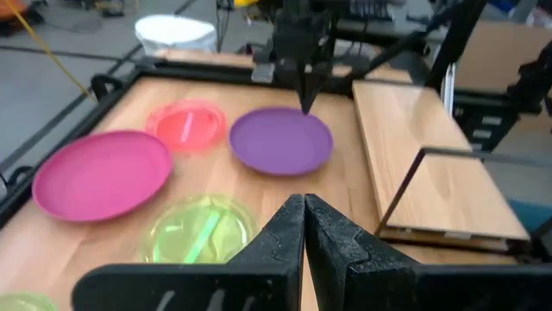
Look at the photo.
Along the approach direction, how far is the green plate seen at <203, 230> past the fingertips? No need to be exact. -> 0.24 metres.
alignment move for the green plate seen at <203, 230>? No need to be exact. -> Left by 0.12 metres; down by 0.18 metres.
